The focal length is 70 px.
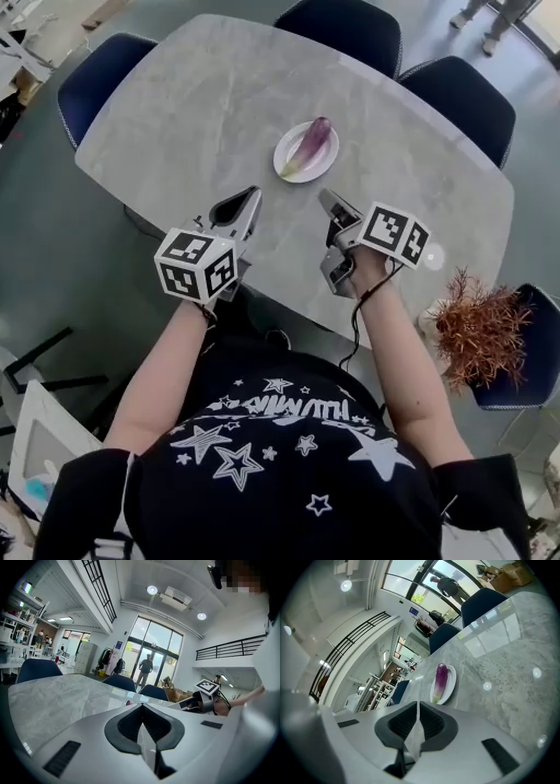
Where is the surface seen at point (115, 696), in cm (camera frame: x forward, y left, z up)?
(43.9, 18.4, -18.4)

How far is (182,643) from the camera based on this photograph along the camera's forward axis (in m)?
3.975

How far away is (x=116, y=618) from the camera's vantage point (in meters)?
3.384

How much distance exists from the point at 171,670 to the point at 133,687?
12.947 ft

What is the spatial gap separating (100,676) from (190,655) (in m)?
5.737

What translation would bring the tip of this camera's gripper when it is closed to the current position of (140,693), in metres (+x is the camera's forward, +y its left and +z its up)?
(0.662, 0.007, -0.225)

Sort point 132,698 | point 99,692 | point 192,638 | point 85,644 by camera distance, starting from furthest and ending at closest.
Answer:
point 192,638 > point 85,644 > point 132,698 > point 99,692

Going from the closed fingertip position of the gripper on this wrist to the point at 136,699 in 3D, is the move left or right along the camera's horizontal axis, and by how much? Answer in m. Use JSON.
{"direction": "left", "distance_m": 0.048}

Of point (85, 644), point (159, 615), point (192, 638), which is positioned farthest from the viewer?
point (192, 638)

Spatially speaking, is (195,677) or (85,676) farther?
(195,677)

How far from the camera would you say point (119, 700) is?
403 millimetres

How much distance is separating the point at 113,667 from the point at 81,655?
6.643 feet

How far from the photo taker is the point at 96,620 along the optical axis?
2.054 meters

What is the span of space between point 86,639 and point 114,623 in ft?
7.087

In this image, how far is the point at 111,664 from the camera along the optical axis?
3.319m

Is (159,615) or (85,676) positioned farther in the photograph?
(159,615)

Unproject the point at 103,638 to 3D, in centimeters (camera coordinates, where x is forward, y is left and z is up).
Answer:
(338.4, 222.4, 190.9)

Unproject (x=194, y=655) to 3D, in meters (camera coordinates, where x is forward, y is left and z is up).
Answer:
(3.868, -3.734, 1.097)

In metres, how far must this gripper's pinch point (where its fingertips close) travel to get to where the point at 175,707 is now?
0.120

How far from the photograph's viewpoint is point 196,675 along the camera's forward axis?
3.925 m

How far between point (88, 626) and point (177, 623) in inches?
228.56

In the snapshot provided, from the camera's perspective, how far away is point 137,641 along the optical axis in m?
3.824

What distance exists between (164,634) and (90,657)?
4.818 m

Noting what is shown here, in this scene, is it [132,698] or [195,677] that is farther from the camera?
[195,677]

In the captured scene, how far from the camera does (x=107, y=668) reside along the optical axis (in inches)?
120.93

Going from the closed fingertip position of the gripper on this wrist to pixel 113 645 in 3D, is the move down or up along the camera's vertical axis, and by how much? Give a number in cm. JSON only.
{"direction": "up", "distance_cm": 151.2}

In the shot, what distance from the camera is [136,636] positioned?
3826mm
